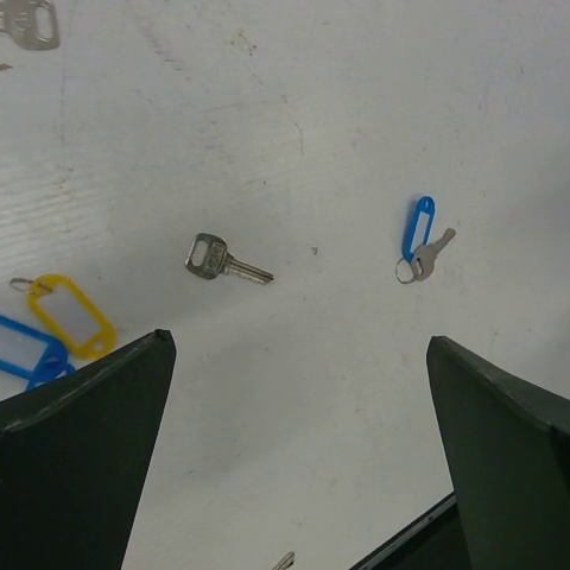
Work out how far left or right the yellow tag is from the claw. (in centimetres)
left 11.8 cm
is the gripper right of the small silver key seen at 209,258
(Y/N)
Y
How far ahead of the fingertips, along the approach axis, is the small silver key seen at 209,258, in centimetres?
9.7 cm
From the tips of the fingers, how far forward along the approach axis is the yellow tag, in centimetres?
5.4 cm
